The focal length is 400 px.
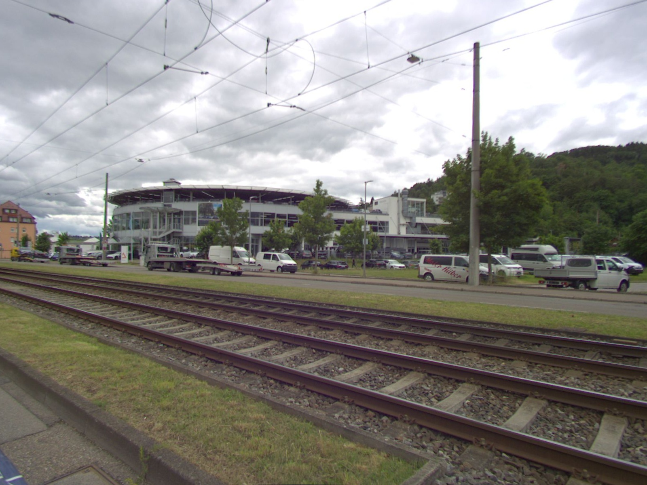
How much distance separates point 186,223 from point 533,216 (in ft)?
191

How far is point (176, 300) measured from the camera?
11.7m

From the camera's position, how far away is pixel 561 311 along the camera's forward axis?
878cm

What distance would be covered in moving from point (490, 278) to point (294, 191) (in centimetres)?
5637

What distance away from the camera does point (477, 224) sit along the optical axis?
21745 mm

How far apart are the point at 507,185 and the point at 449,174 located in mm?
3135

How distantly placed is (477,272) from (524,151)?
6.47m

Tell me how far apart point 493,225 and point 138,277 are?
60.1 feet

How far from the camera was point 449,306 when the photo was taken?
31.3 feet

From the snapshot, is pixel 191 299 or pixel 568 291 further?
pixel 568 291

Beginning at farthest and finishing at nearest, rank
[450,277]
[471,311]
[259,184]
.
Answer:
[259,184], [450,277], [471,311]

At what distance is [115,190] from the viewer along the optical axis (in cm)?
7465

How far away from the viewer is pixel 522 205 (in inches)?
864

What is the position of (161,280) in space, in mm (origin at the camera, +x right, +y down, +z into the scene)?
(-7077, 1625, 17262)

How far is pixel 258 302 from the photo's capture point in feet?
37.4

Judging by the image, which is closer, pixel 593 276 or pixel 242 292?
pixel 242 292

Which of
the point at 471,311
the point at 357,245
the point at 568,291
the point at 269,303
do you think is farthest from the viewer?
the point at 357,245

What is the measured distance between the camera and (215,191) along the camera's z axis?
77031 mm

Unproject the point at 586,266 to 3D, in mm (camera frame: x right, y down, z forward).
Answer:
(13672, 1212, 21825)

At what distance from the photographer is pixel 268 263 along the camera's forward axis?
1539 inches

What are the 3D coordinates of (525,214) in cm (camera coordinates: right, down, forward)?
(1073, -148, 2212)

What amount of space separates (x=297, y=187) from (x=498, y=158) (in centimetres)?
5442

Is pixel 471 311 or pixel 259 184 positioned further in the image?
pixel 259 184
